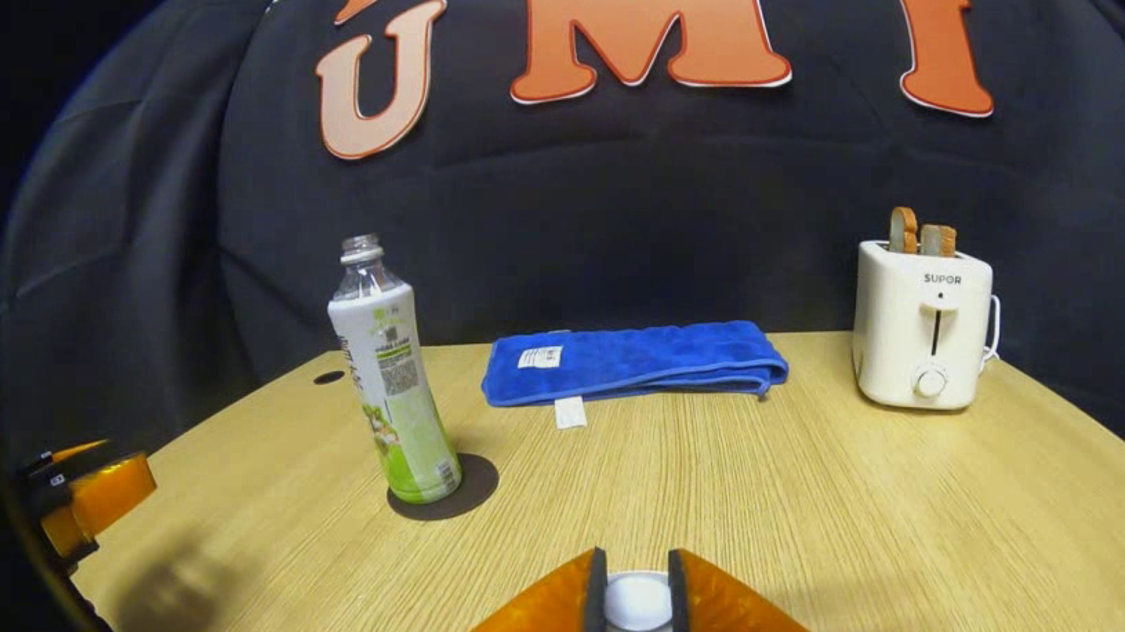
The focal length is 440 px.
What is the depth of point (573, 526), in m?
0.266
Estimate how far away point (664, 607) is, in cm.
11.1
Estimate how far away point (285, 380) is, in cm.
58.1
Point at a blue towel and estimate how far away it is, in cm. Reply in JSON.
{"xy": [717, 355], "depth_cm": 49.2}
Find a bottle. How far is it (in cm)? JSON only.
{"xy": [373, 300], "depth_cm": 23.0}
